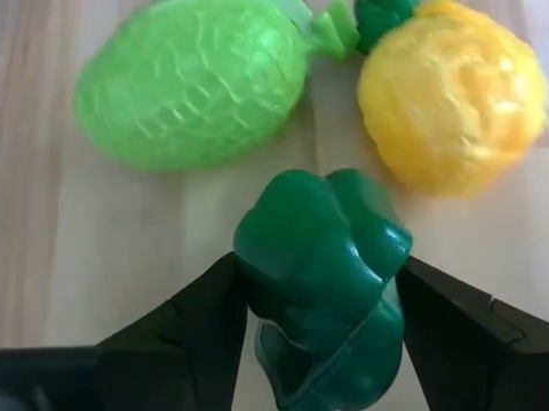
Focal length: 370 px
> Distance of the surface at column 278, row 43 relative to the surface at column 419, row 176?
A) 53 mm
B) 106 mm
A
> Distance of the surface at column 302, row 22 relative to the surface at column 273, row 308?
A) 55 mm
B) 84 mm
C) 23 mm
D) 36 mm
B
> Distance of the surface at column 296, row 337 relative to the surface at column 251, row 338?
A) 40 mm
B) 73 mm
A
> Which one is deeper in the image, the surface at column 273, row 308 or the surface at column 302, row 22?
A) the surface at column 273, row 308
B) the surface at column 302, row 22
B
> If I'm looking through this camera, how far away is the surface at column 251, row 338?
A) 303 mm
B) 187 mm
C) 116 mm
C
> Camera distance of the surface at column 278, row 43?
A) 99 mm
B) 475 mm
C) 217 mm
A
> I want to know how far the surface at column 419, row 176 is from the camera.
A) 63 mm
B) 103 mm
B
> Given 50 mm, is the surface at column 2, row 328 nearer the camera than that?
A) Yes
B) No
B
